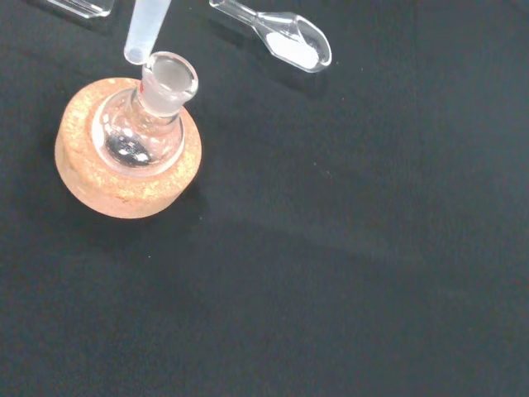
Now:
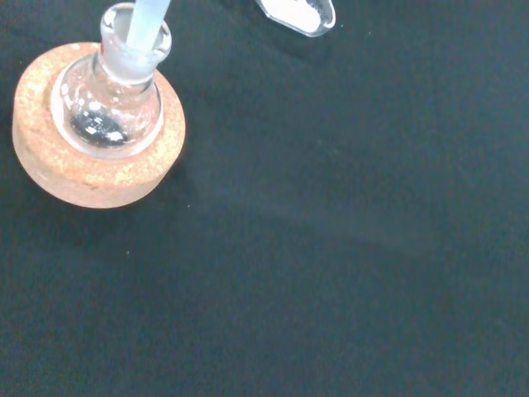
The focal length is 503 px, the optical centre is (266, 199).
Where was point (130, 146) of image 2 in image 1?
[155, 166]
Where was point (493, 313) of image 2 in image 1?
[466, 321]
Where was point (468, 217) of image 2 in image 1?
[446, 234]
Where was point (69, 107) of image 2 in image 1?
[109, 133]
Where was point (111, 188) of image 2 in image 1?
[140, 201]
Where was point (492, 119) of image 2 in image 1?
[470, 147]
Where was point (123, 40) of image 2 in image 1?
[159, 82]
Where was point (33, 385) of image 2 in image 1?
[69, 366]
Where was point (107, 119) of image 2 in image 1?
[137, 143]
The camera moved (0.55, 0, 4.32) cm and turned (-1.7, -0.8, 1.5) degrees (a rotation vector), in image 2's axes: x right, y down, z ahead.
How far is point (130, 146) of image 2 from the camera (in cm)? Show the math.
Match in image 1: (155, 166)
Lens distortion: small
Without the rotation = (155, 166) rotated by (1.7, 0.8, -1.5) degrees = (161, 154)
Disparity in x = 161 - 130 = 31 px
Pixels from centre = 161 - 266 = -105 px
Depth = (focal length × move right - pixels from centre × move ahead) / disparity = (503 × 0.55 - (-105) × 4.32) / 31 = (276.65 - (-453.6)) / 31 = 730.25 / 31 = 23.6 cm
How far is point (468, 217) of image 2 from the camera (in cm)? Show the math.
Match in image 1: (446, 234)
Lens distortion: small
Without the rotation = (446, 234) rotated by (1.7, 0.8, -1.5) degrees = (454, 214)
Disparity in x = 454 - 468 = -14 px
Pixels from centre = 454 - 266 = 188 px
Depth = (focal length × move right - pixels from centre × move ahead) / disparity = (503 × 0.55 - 188 × 4.32) / (-14) = (276.65 - 812.16) / (-14) = -535.51 / (-14) = 38.3 cm
